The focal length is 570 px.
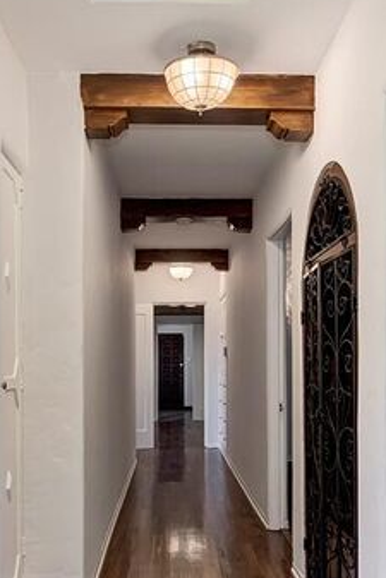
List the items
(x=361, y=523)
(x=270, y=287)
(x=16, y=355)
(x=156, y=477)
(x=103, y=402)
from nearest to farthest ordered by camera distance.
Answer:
(x=361, y=523) → (x=16, y=355) → (x=103, y=402) → (x=270, y=287) → (x=156, y=477)

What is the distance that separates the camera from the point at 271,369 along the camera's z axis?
14.1ft

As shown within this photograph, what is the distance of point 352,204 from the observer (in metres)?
2.37

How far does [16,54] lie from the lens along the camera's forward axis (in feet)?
8.99

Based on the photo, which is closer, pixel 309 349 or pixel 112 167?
pixel 309 349

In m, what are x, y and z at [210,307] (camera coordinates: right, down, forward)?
(0.24, 0.31, 8.30)

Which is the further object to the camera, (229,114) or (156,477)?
(156,477)

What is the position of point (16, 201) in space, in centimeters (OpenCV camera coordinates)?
(-83, -39, 275)

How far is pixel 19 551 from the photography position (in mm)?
2560

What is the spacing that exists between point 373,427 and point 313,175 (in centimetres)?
145

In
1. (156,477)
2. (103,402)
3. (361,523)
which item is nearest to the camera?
(361,523)

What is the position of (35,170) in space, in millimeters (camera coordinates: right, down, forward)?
(-778, -562, 2919)

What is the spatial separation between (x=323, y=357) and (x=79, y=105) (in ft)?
5.59

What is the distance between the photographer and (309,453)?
293 cm

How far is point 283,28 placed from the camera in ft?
8.59

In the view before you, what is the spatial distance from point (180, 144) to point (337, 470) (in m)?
2.34

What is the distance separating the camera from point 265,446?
13.9 ft

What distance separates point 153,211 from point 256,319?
132 cm

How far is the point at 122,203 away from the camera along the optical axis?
16.8ft

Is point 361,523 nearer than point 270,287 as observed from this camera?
Yes

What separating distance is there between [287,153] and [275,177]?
0.40m

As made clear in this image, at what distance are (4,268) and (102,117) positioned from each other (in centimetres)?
96

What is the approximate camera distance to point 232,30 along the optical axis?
2.62m
